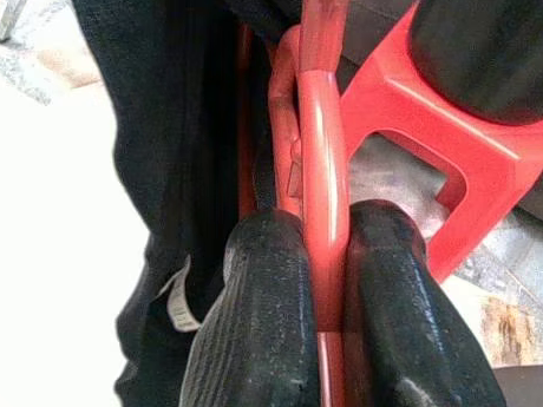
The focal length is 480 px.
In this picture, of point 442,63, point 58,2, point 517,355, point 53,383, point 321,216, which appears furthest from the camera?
point 58,2

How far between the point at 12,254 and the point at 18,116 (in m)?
0.29

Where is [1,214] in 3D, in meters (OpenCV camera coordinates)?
(-0.459, 0.018, 0.827)

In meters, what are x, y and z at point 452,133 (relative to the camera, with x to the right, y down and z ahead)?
(0.237, -0.091, 0.614)

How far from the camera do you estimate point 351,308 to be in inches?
2.90

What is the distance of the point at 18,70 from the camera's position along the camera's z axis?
3.249ft

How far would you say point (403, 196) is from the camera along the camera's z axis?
1.08 m

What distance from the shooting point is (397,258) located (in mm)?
72

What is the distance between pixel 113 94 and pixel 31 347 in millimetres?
727

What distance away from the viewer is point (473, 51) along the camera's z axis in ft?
1.81

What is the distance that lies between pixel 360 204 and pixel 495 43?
1.715ft

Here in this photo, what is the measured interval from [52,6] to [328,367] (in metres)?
1.25

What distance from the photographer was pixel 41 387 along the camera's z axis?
0.71m

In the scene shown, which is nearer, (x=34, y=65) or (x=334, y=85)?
(x=334, y=85)

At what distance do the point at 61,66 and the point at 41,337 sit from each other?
1.888 feet

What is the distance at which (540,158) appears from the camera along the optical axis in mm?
601

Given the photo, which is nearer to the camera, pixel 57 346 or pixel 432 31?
pixel 432 31

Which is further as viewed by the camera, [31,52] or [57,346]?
[31,52]

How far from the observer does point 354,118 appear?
2.203 feet

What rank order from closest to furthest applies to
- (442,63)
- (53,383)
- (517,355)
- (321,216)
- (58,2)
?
1. (321,216)
2. (442,63)
3. (53,383)
4. (517,355)
5. (58,2)

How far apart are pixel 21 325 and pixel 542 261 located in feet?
3.42

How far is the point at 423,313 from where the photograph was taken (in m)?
0.06

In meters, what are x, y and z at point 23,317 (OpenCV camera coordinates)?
(-0.383, 0.177, 0.750)
